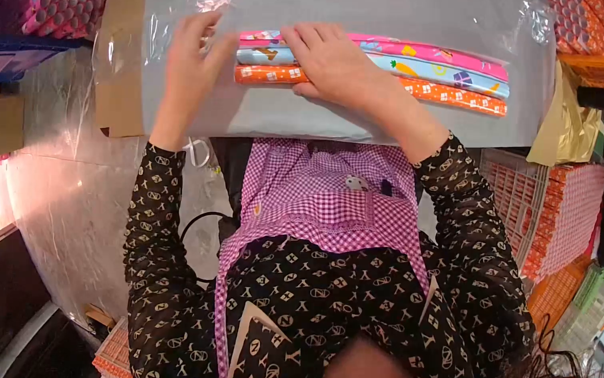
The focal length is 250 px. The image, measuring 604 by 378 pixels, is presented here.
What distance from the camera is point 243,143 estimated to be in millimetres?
427

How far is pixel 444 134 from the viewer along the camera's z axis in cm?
26.7

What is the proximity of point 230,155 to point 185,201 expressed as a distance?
1.917 feet

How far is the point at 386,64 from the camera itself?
295 mm

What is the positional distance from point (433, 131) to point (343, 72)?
0.429ft

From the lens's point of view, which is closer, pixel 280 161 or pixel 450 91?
pixel 450 91

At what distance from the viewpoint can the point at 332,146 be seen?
1.737ft

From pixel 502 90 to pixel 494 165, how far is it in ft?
2.144

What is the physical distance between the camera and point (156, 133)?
9.93 inches

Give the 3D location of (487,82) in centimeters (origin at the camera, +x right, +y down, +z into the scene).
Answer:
(31.7, -17.4, 30.2)

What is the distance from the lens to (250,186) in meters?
0.435

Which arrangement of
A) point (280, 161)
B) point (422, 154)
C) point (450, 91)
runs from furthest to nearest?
1. point (280, 161)
2. point (450, 91)
3. point (422, 154)

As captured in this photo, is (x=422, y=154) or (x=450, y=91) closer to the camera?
(x=422, y=154)

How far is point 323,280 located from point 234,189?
11.74 inches

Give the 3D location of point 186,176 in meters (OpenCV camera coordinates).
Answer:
(-0.446, -0.040, 0.880)

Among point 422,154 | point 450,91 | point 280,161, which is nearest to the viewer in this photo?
point 422,154

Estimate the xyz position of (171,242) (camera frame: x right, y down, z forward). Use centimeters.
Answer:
(-17.9, 7.6, 30.2)

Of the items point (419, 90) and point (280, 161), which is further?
point (280, 161)

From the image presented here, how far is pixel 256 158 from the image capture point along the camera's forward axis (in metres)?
0.432

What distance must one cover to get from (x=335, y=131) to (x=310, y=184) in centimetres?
10.2

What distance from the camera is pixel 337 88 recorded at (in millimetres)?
264

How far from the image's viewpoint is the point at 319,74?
0.266m

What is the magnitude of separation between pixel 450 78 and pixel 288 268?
0.351 m
